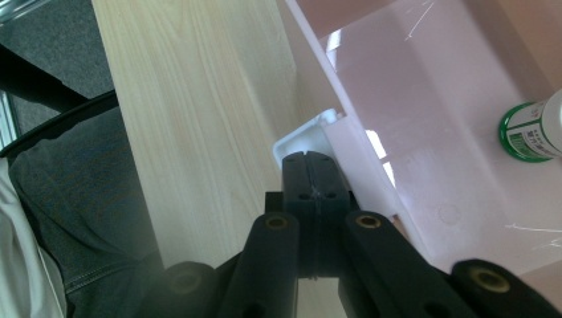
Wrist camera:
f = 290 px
Relative to the camera, the surface at 363,37 sits at a depth of 21.1cm.
The box at 431,164 sits 19.8cm from the camera.
Measured from the camera, the surface at 495,220 is 18.9cm away.
Comparing how far the surface at 256,203 and the small green-and-white bottle at 530,130 are from the camera, the farther is the surface at 256,203.
The depth of the surface at 121,88 is 24.7cm.
From the lens, the surface at 293,122 is about 21.9cm away.
